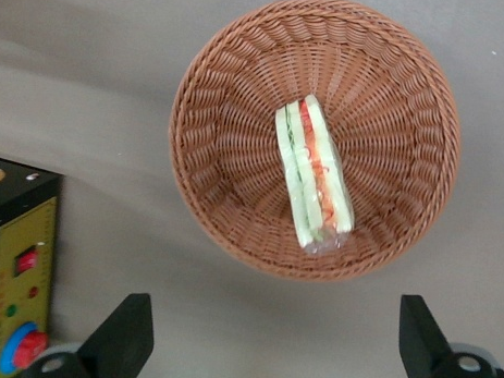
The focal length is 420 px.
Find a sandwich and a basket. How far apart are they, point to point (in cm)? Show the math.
Sandwich: at (312, 171), depth ≈ 39.4 cm
Basket: at (395, 83), depth ≈ 44.6 cm
Offset across the image ≈ 12.7 cm
Depth offset = 44.6 - 39.4 = 5.2 cm
Distance = sqrt(offset across the image^2 + depth offset^2) = sqrt(12.7^2 + 5.2^2) = 13.7 cm
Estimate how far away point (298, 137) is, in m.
0.414
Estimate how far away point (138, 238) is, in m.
0.525
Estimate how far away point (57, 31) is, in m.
0.457
